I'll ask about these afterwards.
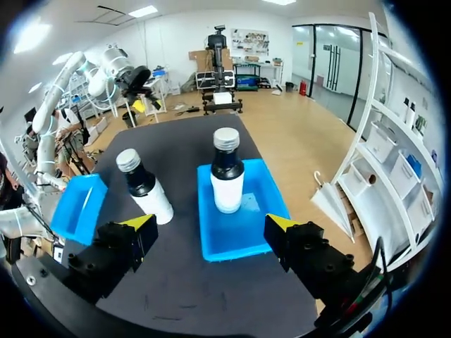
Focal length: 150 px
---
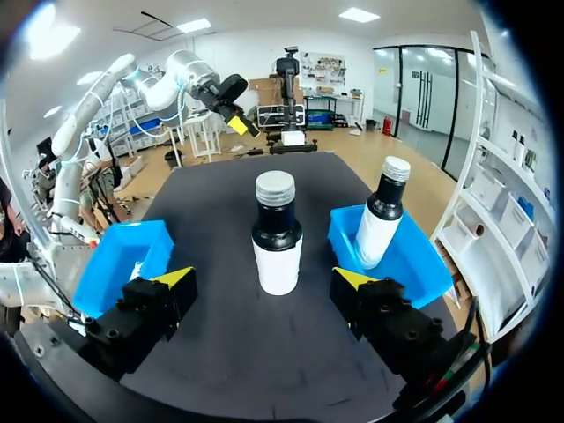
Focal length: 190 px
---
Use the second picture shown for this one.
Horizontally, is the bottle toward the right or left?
right

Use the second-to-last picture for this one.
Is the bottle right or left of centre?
left

